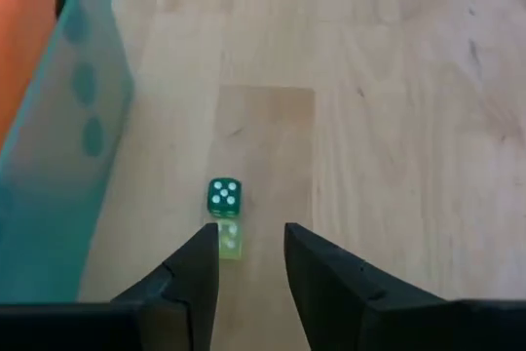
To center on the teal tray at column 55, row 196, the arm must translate left.
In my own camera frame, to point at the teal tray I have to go up.
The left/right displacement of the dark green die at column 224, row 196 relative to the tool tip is 0.01 m left.
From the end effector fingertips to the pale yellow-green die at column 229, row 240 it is 0.02 m.
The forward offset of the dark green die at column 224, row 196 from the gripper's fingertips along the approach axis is 0.02 m.
